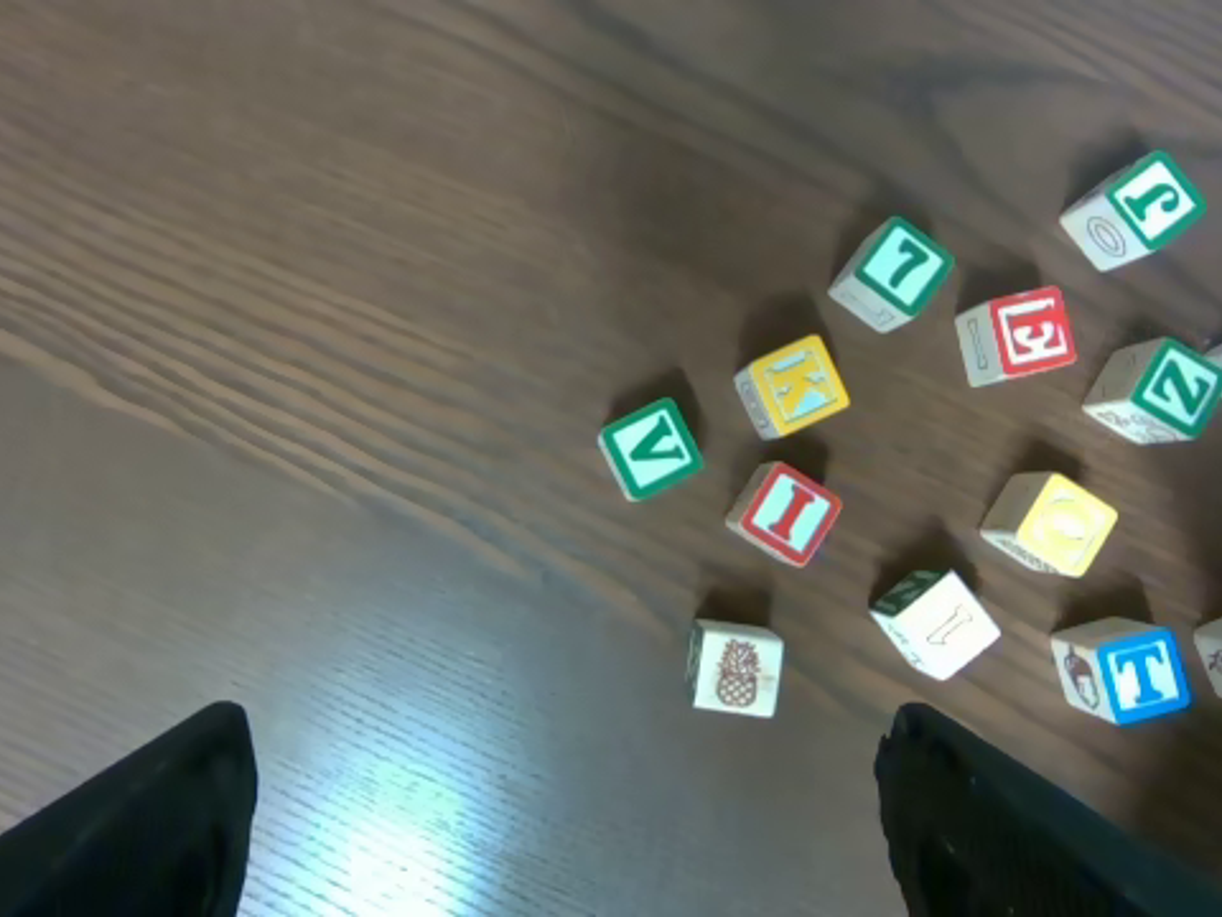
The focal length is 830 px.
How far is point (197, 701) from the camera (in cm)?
33.9
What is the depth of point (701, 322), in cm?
34.5
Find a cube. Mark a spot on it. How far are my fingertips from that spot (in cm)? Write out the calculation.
Where the fingertips would meet: at (552, 752), depth ≈ 9.5 cm
Cube: at (1141, 207), depth ≈ 31.6 cm
Ahead = object depth - fingertip depth = 31.6 - 9.5 = 22.1 cm
Right of the fingertips ≈ 22.6 cm
Down from the fingertips ≈ -13.1 cm
Distance = sqrt(ahead^2 + right^2 + down^2) = sqrt(22.1^2 + 22.6^2 + (-13.1)^2) = 34.2 cm
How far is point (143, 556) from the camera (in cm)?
34.2
